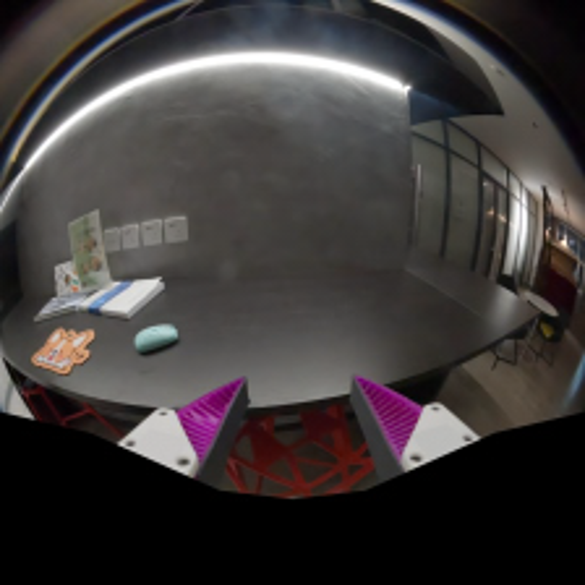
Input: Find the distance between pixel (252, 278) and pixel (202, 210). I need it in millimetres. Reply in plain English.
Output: It comes to 311 millimetres.
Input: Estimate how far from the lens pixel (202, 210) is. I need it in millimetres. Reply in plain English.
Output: 737 millimetres or so.
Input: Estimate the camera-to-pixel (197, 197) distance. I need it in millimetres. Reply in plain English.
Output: 716 millimetres from the camera.
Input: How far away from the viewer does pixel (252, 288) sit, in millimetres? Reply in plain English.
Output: Maybe 733 millimetres.
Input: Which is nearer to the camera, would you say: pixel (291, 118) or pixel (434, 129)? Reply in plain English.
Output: Pixel (291, 118) is in front.
